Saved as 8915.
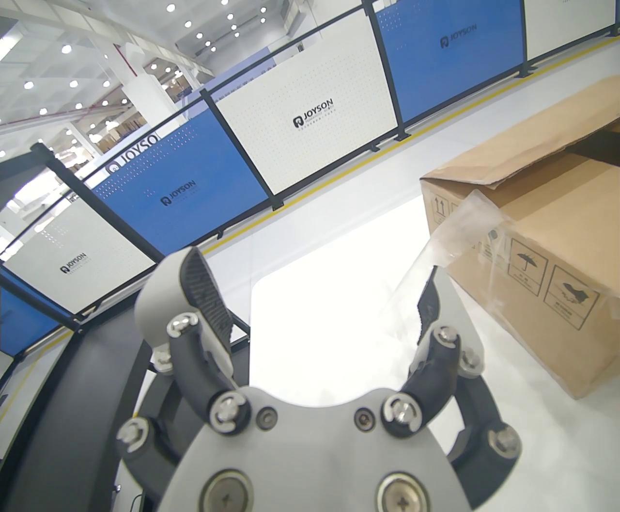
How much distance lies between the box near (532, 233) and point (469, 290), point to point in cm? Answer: 15.9
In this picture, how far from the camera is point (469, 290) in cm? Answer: 30.5
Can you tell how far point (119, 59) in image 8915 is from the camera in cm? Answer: 404.9
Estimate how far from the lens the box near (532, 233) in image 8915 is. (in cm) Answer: 16.5
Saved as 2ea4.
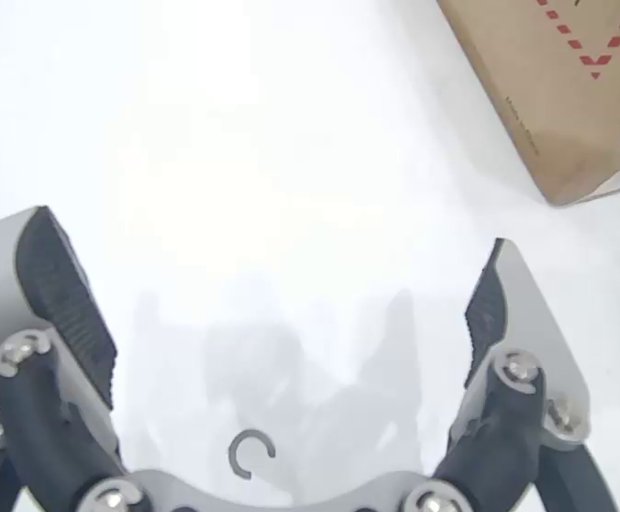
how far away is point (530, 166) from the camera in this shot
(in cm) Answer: 21.6
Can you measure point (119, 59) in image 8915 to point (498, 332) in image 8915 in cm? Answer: 674.1
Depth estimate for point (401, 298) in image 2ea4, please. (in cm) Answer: 19.6
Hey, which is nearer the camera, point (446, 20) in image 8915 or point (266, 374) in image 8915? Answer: point (266, 374) in image 8915
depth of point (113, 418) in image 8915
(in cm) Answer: 30.4
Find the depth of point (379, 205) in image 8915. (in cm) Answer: 165.8
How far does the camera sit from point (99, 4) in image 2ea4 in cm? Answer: 27.9
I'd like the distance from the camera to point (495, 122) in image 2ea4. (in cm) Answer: 22.7
